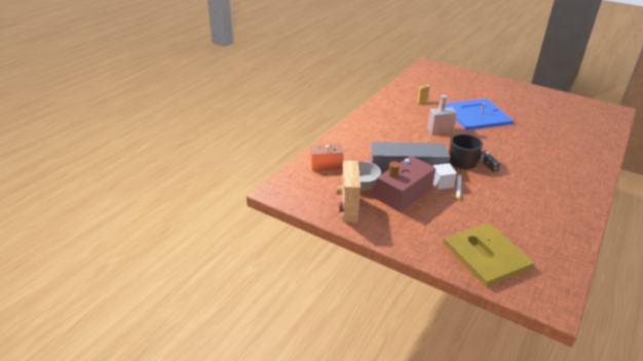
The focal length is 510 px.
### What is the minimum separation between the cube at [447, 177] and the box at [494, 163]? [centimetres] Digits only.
12

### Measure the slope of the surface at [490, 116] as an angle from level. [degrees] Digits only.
0

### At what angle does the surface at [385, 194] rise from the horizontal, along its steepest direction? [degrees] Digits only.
90

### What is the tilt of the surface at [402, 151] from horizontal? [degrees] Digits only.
2

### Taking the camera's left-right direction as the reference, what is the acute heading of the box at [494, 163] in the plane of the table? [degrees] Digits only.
71

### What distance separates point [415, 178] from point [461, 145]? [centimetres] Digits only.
24

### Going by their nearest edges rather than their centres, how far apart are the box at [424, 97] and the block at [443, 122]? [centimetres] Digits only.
14

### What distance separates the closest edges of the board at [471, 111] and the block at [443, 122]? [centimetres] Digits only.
4

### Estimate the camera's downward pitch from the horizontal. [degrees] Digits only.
36

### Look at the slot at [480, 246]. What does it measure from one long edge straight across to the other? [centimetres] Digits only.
2

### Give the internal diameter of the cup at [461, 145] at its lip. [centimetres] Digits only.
7

